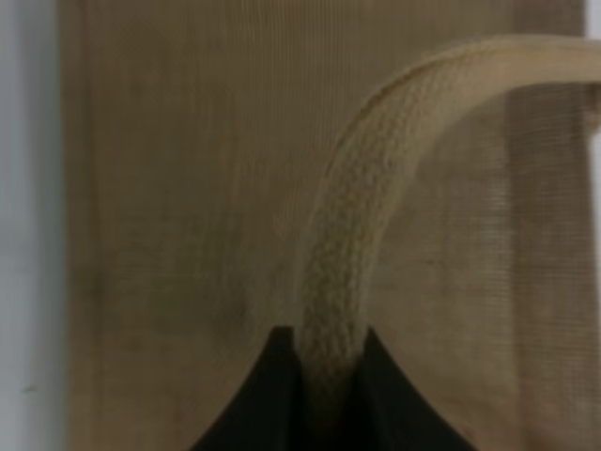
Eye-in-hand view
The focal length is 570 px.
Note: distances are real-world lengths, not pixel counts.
[request] How far is point (346,346) from point (299,365)? No need to be exact.
[reply] around 1 centimetre
[request] Please tell me the depth of point (226,429) as seen from the camera. No need to be exact.
[reply] around 8 centimetres
[request] Looking at this photo, what's the depth of point (346,346)? No need to be exact.
[reply] around 10 centimetres
